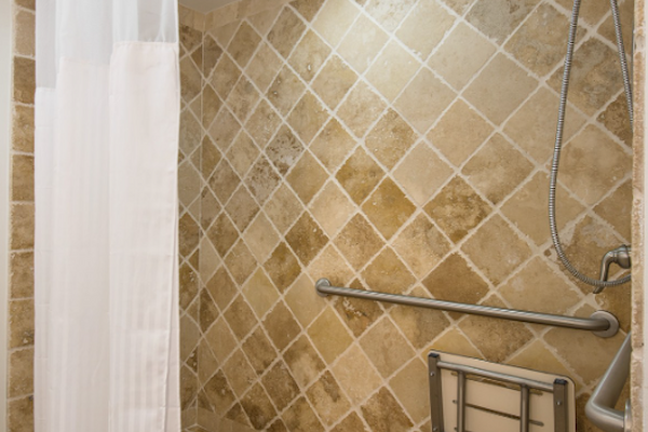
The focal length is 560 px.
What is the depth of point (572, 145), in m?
1.463
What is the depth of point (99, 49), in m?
1.182
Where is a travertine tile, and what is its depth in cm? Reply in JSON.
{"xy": [541, 124], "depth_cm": 150.1}
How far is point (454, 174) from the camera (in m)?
1.630
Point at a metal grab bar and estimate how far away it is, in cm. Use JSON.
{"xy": [590, 324], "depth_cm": 138.5}
